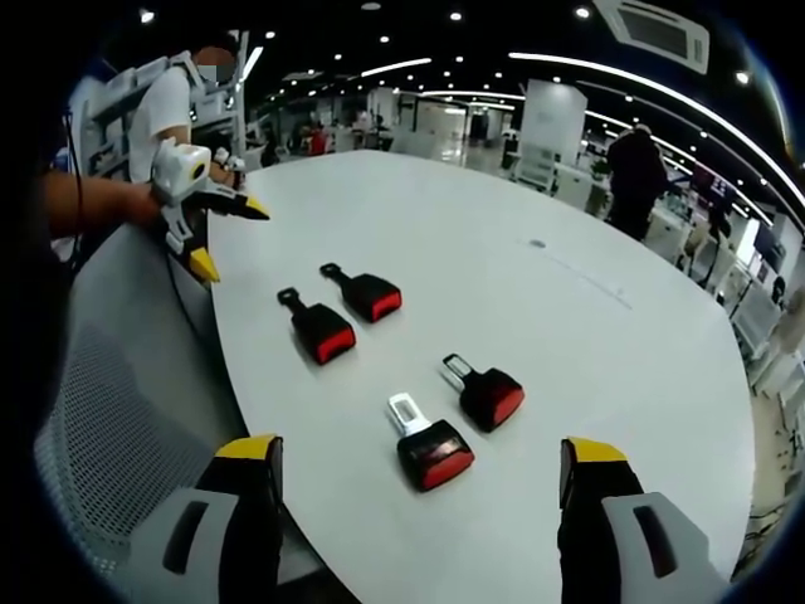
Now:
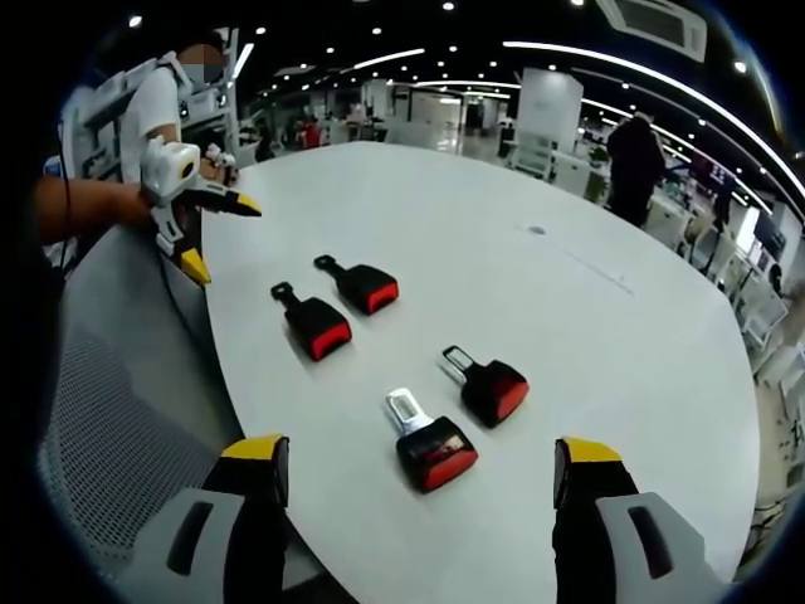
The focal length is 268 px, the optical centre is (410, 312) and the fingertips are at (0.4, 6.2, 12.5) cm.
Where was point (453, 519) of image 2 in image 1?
[450, 518]
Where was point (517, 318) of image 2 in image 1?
[515, 329]
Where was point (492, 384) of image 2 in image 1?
[489, 391]
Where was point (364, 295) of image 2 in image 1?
[368, 303]
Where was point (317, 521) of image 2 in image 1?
[318, 519]
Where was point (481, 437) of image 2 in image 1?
[477, 440]
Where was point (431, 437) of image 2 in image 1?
[430, 439]
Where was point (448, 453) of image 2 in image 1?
[446, 454]
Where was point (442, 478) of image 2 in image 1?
[439, 478]
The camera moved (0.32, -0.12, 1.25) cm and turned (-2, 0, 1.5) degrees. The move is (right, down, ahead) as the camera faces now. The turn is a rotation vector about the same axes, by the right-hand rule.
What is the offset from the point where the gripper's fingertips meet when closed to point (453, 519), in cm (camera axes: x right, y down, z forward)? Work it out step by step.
Same point in image 1: (450, 518)
Lens distortion: noticeable, but triangulation still works here
With the camera's turn undone = (450, 518) rotated by (2, 0, -1.5) degrees = (454, 502)
Disparity in y = 502 − 519 = -17 px
Pixels from centre = 502 − 312 = 190 px
Depth = (focal length × move down − pixels from centre × move ahead) / disparity = (268 × (-0.12) − 190 × 1.25) / (-17) = (-32.16 − 237.5) / (-17) = -269.66 / (-17) = 15.9 cm
Right of the camera ≈ 3.3 cm
Down from the camera ≈ 15.9 cm
From the fingertips = (right, down, depth) − fingertips = (3.3, 15.9, 15.9) − (0.4, 6.2, 12.5) = (2.9, 9.7, 3.4) cm
Would closing now pinch that exact spot? no
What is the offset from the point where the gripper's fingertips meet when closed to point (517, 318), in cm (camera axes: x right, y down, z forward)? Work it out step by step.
Same point in image 1: (515, 329)
Lens distortion: small
With the camera's turn undone = (515, 329) rotated by (2, 0, -1.5) degrees = (515, 317)
Disparity in x = 515 − 517 = -2 px, too small to triangulate
Estimated depth ≈ 32.6 cm
Right of the camera ≈ 13.8 cm
Down from the camera ≈ 0.9 cm
From the fingertips = (right, down, depth) − fingertips = (13.8, 0.9, 32.6) − (0.4, 6.2, 12.5) = (13.4, -5.3, 20.1) cm
Would closing now pinch that exact spot? no
